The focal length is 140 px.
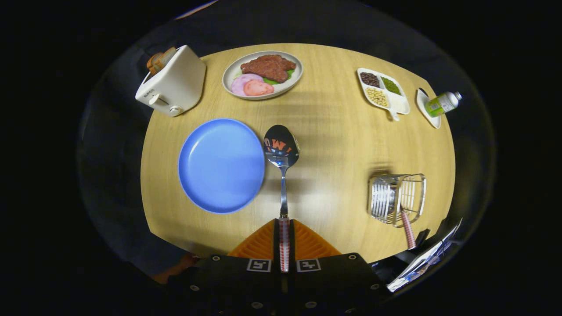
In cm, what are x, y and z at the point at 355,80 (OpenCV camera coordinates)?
(18.9, -25.3, 28.8)

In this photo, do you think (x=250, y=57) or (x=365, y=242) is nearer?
(x=365, y=242)

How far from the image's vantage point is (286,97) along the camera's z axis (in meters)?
0.29

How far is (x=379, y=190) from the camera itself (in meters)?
0.23

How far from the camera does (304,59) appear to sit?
1.002ft

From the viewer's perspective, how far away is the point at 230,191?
0.27 m

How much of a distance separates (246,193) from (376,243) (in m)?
0.34

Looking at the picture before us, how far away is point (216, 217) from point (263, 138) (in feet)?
0.74

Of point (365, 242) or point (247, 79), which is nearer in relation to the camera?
point (365, 242)

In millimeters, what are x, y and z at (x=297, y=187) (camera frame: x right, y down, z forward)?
(24, 53, 274)

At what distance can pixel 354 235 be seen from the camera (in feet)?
0.84

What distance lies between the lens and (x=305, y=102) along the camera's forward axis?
29.0 centimetres

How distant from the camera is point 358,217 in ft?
0.85

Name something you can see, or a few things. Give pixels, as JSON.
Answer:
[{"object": "green-labelled bottle", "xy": [442, 103]}, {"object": "fork", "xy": [408, 228]}]

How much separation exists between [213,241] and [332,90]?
51.4cm

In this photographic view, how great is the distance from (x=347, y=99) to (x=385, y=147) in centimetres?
15.4

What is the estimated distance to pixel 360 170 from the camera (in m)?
0.27
